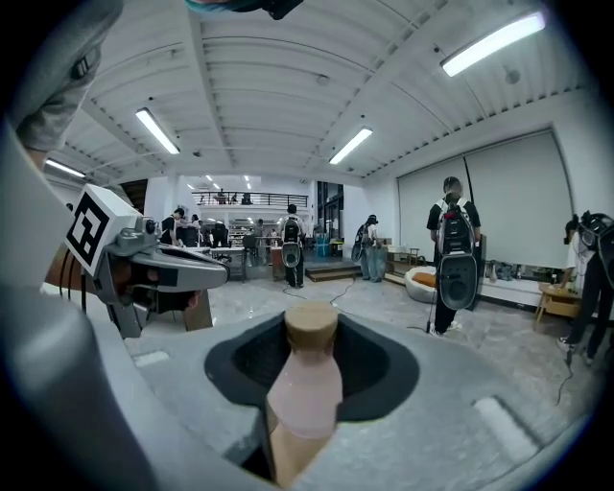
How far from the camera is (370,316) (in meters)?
1.798

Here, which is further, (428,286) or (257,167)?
(257,167)

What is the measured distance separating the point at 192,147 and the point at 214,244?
9.397ft

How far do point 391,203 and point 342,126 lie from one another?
7.994ft

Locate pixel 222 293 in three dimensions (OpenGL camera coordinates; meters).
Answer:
(-1.728, -1.027, -2.494)

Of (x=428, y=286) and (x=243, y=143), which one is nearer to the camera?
(x=428, y=286)

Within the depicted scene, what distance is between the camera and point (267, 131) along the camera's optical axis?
90.61 inches

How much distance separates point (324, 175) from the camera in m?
4.154

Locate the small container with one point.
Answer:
(306, 385)

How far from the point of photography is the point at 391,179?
3.496 meters

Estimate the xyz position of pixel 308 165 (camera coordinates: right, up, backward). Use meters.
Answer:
(-0.043, 2.119, -3.726)

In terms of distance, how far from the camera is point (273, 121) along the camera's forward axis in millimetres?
2038

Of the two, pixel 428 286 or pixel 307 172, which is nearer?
pixel 428 286

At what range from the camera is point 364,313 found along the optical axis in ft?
6.286

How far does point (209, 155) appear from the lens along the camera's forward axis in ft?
9.096

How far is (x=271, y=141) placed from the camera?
8.584 feet

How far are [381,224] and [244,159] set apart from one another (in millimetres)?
4233

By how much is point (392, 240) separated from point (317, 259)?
2746mm
